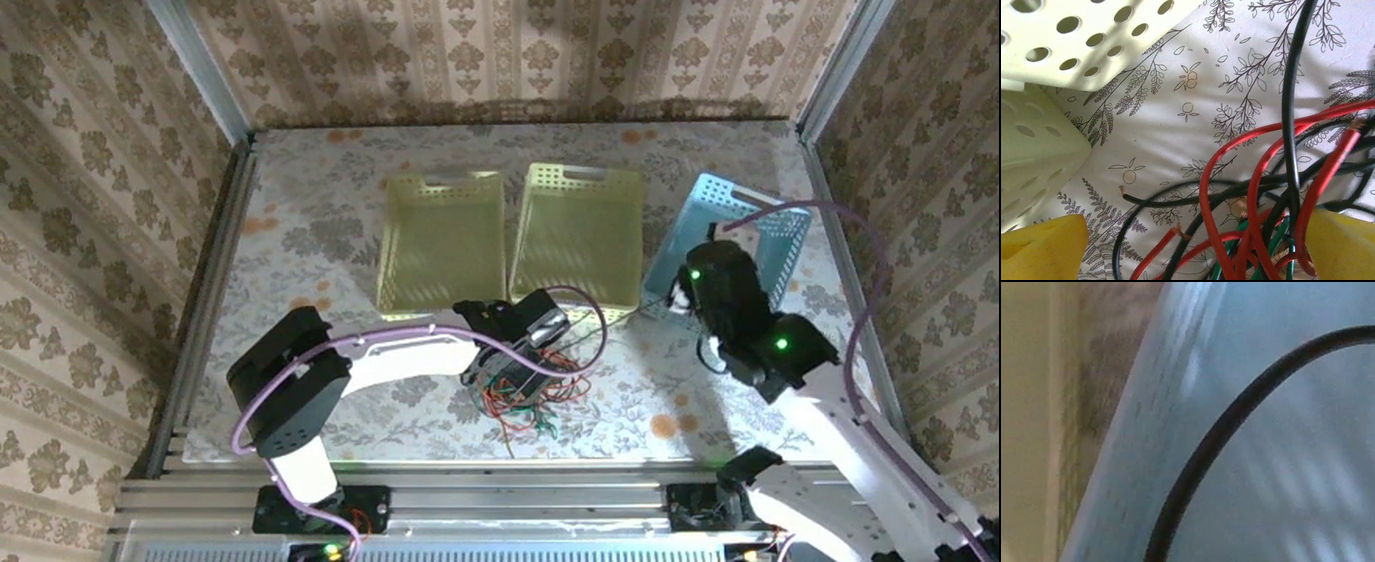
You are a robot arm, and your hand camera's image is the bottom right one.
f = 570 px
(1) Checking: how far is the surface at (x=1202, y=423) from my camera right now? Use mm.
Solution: It's roughly 350 millimeters from the lens.
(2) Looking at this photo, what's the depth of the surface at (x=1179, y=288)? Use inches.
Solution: 12.3 inches from the camera.
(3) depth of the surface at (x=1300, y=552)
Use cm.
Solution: I'd say 31.0 centimeters.
